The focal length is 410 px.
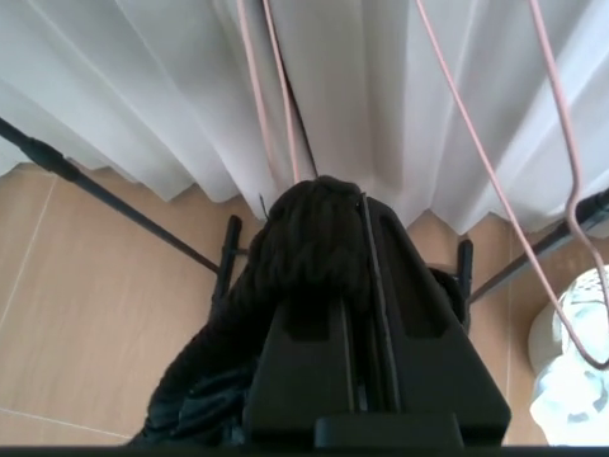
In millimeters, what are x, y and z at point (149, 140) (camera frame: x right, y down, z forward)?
(-428, -243, 1154)

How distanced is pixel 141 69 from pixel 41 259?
112.6cm

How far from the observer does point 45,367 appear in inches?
55.20

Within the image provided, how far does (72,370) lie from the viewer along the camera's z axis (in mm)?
1383

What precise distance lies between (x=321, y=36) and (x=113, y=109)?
603mm

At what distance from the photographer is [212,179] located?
126.3 cm

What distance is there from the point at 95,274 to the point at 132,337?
293 millimetres

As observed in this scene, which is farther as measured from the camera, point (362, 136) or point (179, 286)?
point (179, 286)

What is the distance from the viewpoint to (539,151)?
0.913 m

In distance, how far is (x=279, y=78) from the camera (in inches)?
27.40

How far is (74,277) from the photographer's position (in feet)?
5.016

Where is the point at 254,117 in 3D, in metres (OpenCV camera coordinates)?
(-0.111, -0.250, 0.934)

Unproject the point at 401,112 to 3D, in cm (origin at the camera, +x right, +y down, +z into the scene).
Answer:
(18.0, -21.3, 75.3)

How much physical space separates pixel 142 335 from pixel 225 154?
2.441 ft

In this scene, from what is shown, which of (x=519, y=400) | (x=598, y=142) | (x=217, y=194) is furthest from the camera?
(x=217, y=194)

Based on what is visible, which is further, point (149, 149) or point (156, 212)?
point (156, 212)

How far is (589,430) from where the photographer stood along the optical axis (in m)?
0.794

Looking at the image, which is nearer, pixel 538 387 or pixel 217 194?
pixel 538 387

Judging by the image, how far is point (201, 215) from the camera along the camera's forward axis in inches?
59.77

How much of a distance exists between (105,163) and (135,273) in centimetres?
40.8

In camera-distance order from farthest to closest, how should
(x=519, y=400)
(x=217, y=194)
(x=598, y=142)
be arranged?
(x=217, y=194), (x=519, y=400), (x=598, y=142)

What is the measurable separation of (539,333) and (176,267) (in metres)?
1.148

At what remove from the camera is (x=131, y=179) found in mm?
1564
